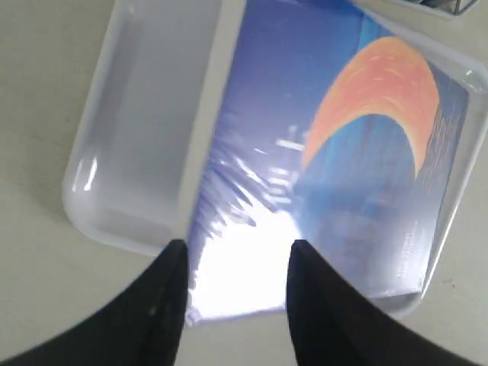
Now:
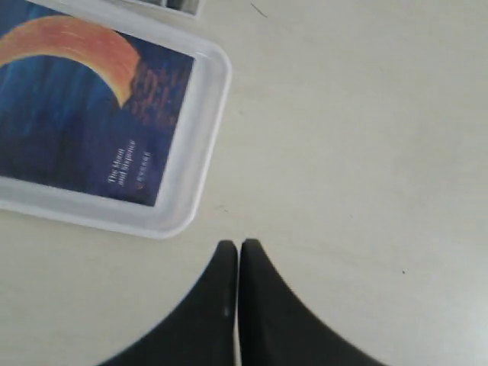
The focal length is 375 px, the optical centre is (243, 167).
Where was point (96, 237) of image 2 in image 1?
hidden
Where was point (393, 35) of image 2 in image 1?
out of view
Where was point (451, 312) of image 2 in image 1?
out of view
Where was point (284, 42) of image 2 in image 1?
out of view
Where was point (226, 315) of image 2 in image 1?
on the gripper
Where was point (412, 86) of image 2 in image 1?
out of view
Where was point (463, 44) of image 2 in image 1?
out of view
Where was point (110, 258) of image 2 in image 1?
hidden
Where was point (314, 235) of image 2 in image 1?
out of view
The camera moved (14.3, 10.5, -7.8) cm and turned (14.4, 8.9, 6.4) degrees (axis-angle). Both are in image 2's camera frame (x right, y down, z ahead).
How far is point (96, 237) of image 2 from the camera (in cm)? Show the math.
Same point in image 1: hidden, so can't triangulate
Depth by eye ≈ 32.2 cm
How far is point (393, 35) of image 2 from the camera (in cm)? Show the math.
Same point in image 1: out of view, so can't triangulate
Depth by eye ≈ 46.0 cm
